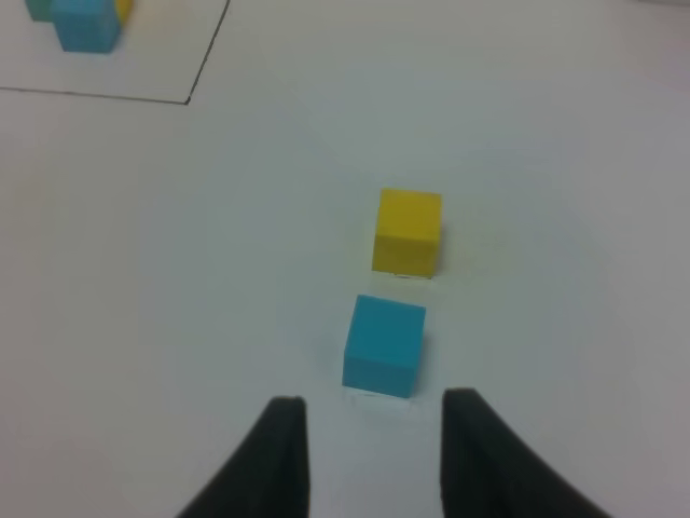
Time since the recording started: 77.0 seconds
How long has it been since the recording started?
77.0 seconds

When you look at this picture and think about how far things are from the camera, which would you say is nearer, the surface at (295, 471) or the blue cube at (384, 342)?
The surface at (295, 471)

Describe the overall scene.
A yellow block and a blue block sit near each other on a pale, plain surface, with two dark gripper fingers reaching in from the bottom edge. In the top left corner, more colored blocks are partly visible in an area marked off by thin dark lines.

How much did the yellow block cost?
Can't tell from the photo.

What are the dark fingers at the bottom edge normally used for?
Gripping and picking up objects.

